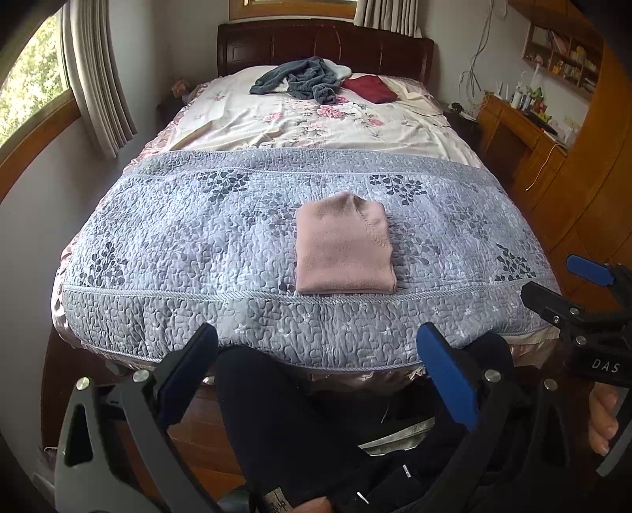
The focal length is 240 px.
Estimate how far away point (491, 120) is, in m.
1.67
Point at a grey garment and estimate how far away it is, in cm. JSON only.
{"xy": [306, 81], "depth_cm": 122.9}
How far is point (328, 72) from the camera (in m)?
1.35
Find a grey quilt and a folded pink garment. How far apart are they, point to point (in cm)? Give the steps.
Grey quilt: pixel (177, 237), depth ≈ 57.4 cm
Folded pink garment: pixel (345, 248), depth ≈ 54.9 cm
Offset in the image plane ≈ 43.9 cm
Depth offset = 57.4 − 54.9 = 2.5 cm
Total distance = √(offset in the image plane² + depth offset²) = √(43.9² + 2.5²) = 44.0 cm
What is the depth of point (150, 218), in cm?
61.0
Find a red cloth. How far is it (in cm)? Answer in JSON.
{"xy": [369, 88], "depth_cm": 131.9}
